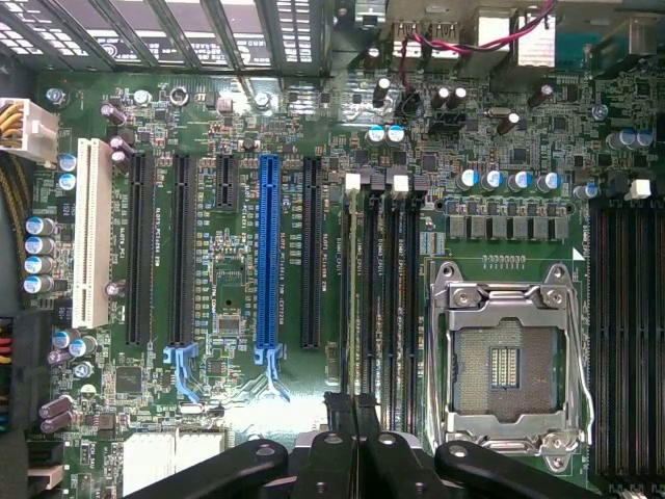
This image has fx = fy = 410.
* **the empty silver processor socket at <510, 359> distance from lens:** 20.2 cm
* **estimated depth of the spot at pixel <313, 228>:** 20.2 cm
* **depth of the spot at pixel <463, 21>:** 18.5 cm
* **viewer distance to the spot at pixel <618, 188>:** 19.3 cm
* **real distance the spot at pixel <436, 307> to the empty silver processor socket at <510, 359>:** 4.5 cm
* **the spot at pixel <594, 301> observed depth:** 20.6 cm
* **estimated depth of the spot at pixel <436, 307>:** 20.1 cm
